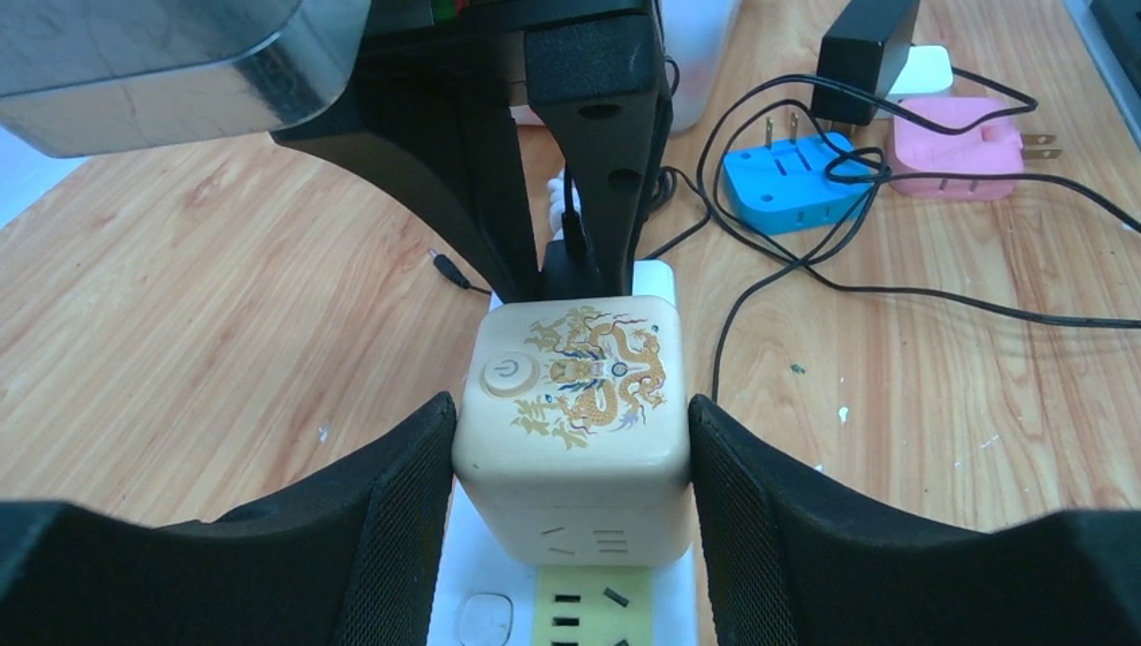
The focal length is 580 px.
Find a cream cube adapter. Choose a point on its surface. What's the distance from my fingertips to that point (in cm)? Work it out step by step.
Where the fingertips would meet: at (578, 401), depth ≈ 14.9 cm
Cream cube adapter: at (572, 431), depth ≈ 13.3 cm
Ahead = object depth - fingertip depth = 13.3 - 14.9 = -1.6 cm
Right of the fingertips ≈ -0.1 cm
Down from the fingertips ≈ 0.5 cm
Total distance = √(ahead² + right² + down²) = √((-1.6)² + (-0.1)² + 0.5²) = 1.7 cm
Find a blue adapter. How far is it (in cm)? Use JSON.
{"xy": [786, 198], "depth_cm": 28.1}
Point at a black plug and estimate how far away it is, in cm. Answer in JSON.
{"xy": [865, 46], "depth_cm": 27.6}
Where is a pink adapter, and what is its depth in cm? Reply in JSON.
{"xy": [984, 151], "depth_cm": 27.8}
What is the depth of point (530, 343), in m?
0.152
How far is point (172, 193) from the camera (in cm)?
41.2
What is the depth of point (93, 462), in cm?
26.9
